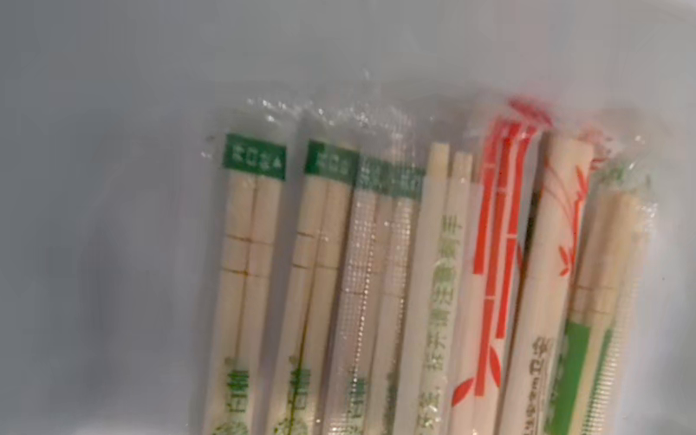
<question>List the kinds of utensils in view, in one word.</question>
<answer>Chopsticks</answer>
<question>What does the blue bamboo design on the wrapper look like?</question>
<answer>The bamboo design is red, not blue, with segmented stalks and pointed leaves.</answer>
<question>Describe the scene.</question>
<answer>Several packets of wooden disposable chopsticks lie side by side in a row on a plain grey surface. Most are in clear plastic wrappers with green printing, and some packaging toward the right has red bamboo designs.</answer>
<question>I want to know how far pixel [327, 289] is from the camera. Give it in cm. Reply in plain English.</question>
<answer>I'd estimate 12.4 cm.</answer>
